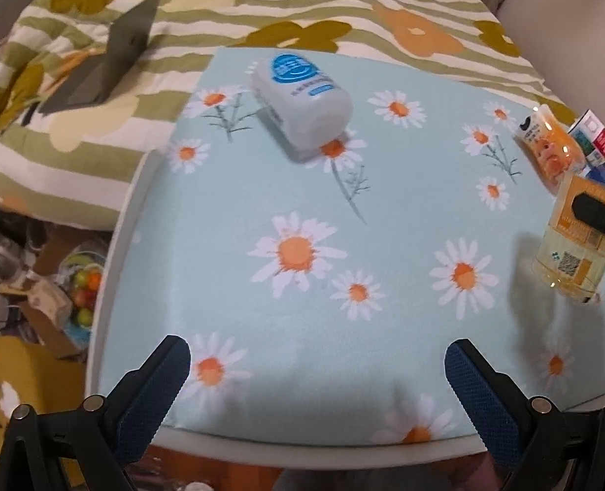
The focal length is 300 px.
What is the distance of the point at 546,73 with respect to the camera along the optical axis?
747 millimetres

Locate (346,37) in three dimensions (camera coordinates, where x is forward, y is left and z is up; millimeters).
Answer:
(588, -95, 492)

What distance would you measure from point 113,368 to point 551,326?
34.9 cm

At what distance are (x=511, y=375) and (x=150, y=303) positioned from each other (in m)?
0.277

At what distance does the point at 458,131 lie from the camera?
0.914ft

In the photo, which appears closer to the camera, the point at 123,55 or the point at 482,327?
the point at 482,327

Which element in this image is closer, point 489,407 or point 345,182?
point 489,407

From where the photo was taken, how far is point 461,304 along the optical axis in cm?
20.7

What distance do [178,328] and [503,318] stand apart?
24.8 cm

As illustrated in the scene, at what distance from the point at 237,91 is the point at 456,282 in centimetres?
27.3

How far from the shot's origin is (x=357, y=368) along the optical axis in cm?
18.6

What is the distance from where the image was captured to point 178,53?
0.600 meters

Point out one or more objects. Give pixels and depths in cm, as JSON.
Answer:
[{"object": "table", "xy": [321, 453], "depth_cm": 15.3}, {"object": "striped floral blanket", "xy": [272, 15], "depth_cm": 68.6}, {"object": "white bottle", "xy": [301, 99], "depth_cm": 20.4}]

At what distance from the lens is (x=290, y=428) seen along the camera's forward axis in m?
0.168

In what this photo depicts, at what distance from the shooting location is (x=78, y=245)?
75.7 cm

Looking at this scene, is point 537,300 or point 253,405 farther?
point 537,300

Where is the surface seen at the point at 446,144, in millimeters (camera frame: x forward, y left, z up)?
(269, -143, 103)

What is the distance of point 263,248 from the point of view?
0.216 metres
